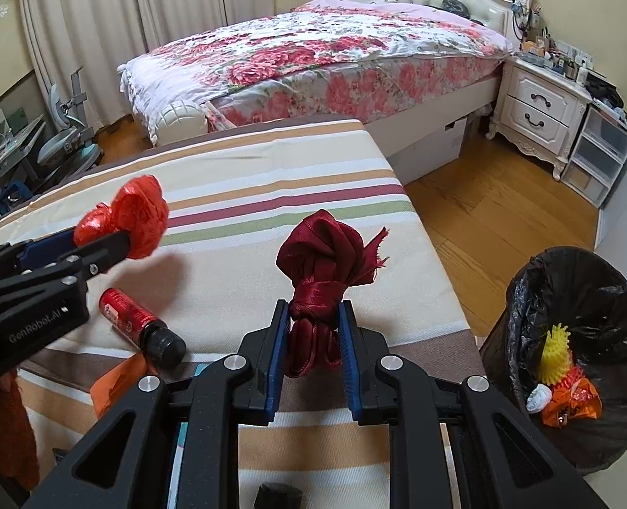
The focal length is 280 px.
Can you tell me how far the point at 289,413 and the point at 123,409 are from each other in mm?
90

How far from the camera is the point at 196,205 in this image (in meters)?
0.226

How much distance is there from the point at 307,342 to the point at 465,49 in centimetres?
123.0

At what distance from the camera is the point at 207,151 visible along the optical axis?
282 millimetres

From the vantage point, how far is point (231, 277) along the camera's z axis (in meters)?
0.179

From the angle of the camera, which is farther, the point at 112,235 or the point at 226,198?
the point at 226,198

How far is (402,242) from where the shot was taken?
18.3cm

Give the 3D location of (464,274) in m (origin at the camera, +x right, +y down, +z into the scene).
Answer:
(0.517, 0.076, 0.876)

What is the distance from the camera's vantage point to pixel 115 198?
5.55 inches

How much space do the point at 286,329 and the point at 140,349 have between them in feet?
0.329

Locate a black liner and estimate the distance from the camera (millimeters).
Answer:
[544, 292], 235 millimeters

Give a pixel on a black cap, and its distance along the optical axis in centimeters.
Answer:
(165,348), 13.2 centimeters

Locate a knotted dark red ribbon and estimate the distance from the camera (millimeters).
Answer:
(326, 274), 118 millimeters

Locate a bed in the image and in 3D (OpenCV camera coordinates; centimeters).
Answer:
[314, 58], at (0.2, -44.6, 53.7)

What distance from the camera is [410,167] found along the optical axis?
1091mm

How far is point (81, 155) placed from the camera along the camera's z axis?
5.025 feet

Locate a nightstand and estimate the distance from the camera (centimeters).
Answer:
[539,109], 99.2 centimeters

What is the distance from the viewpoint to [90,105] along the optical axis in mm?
1696

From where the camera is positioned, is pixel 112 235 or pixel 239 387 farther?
pixel 112 235

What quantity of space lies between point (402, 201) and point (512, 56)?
60.65 inches

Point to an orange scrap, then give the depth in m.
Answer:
[117,384], 0.115 m

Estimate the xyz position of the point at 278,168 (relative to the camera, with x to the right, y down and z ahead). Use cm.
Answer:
(-3.1, -7.6, 24.5)

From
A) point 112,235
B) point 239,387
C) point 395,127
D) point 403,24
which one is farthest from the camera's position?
point 403,24
